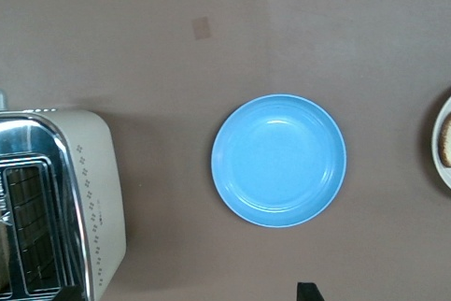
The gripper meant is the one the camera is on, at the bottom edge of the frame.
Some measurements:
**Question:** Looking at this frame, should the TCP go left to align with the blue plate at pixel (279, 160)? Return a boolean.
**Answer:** false

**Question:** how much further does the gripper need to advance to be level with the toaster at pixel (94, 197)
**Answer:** 10.2 in

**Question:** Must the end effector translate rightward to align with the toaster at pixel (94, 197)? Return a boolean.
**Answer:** false

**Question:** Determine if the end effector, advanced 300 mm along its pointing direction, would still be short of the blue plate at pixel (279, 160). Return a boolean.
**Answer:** true

